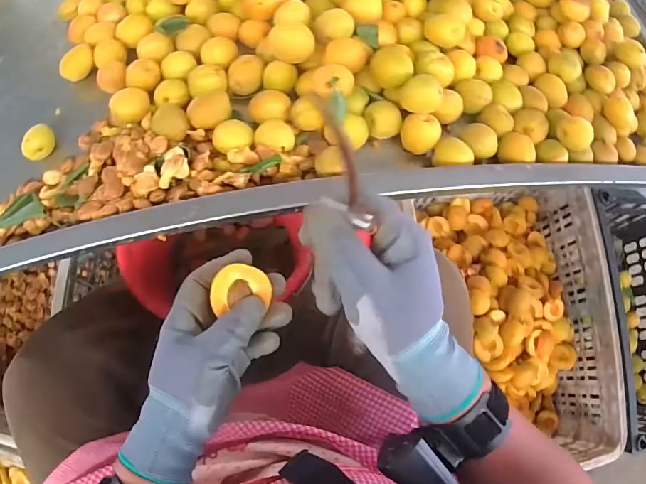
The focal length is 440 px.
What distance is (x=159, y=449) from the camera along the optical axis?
25.3cm

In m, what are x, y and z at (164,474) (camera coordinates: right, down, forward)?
(-0.109, 0.151, 0.249)

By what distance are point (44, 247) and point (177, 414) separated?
0.26 meters

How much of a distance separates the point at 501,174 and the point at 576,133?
132 mm

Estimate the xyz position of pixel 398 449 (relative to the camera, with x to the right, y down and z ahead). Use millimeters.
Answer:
(49, 132, 256)

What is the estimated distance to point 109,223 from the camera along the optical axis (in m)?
0.40

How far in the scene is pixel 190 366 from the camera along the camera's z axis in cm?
27.6

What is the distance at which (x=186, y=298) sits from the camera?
1.028 feet

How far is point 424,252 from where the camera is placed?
25.4 centimetres

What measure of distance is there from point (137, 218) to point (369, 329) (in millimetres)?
272

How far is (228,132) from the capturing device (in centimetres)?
44.9

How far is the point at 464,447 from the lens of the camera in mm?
253

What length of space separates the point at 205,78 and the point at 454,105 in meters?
0.28

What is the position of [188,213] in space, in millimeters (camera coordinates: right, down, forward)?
(-127, -30, 403)

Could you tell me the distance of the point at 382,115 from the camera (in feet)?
1.53

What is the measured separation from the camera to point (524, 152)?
468 millimetres
